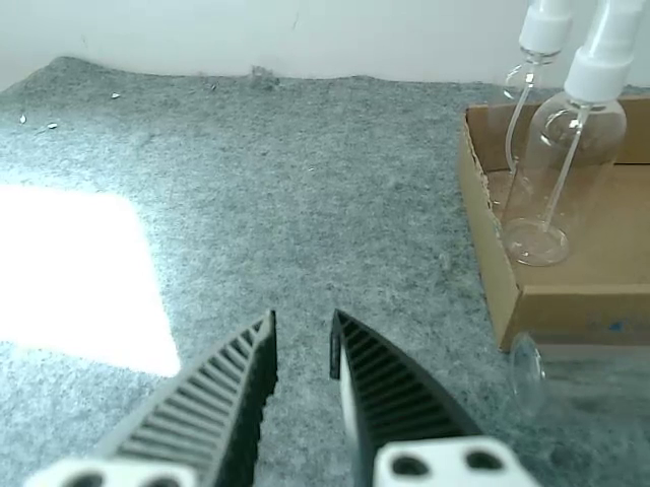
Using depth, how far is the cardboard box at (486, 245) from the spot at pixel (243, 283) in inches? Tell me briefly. Around 5.9 inches.
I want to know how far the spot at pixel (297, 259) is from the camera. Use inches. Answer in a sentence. It's about 11.9 inches away.
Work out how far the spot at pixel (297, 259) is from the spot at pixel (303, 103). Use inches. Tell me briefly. Estimated: 8.0 inches.
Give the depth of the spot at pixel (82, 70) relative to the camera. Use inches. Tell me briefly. 20.6 inches from the camera.
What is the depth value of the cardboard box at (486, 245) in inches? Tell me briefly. Roughly 10.1 inches.
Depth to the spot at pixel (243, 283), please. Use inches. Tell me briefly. Roughly 11.5 inches.
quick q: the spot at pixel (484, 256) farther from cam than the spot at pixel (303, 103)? no
